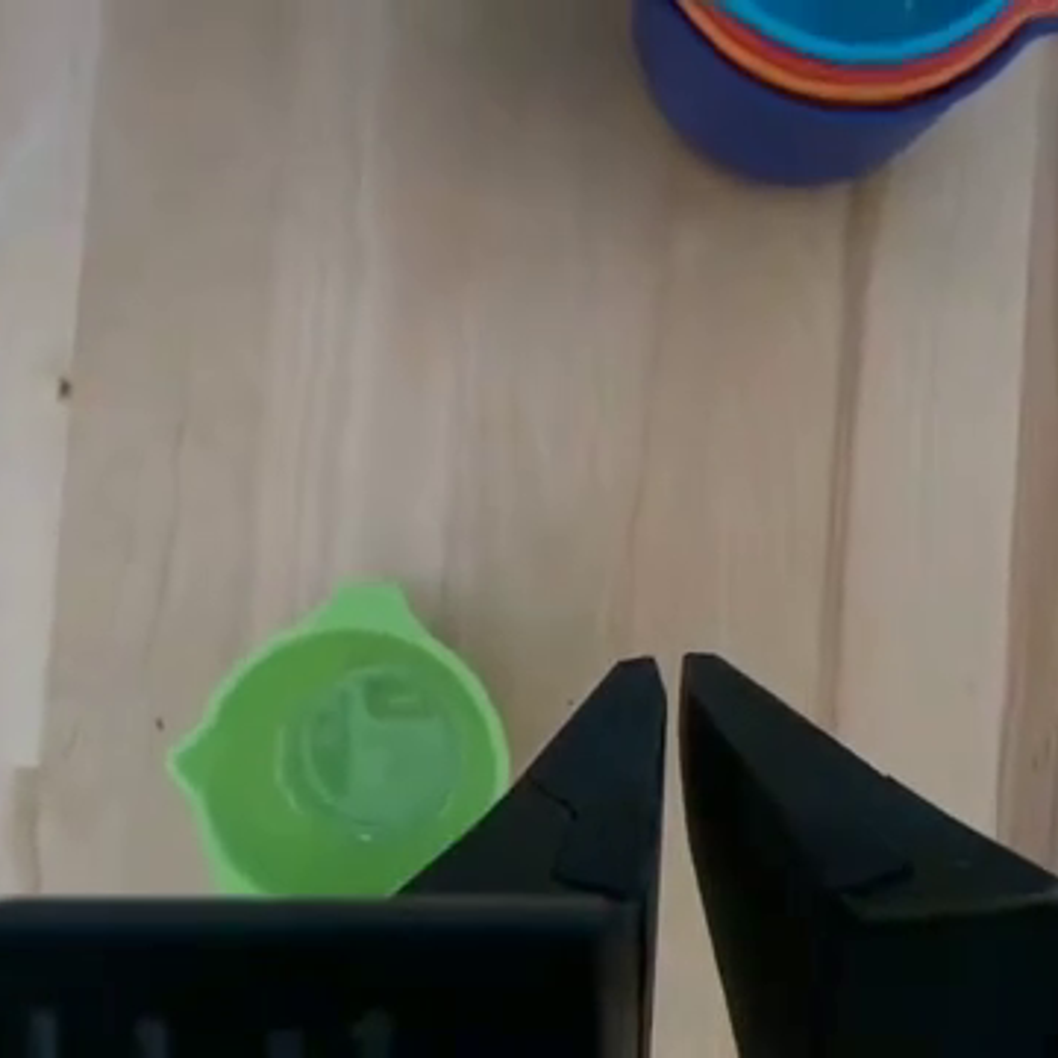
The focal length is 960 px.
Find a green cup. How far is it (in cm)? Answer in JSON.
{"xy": [348, 747], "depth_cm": 22.4}
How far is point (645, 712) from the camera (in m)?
0.09
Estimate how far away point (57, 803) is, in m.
0.22
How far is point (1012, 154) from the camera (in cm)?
23.9
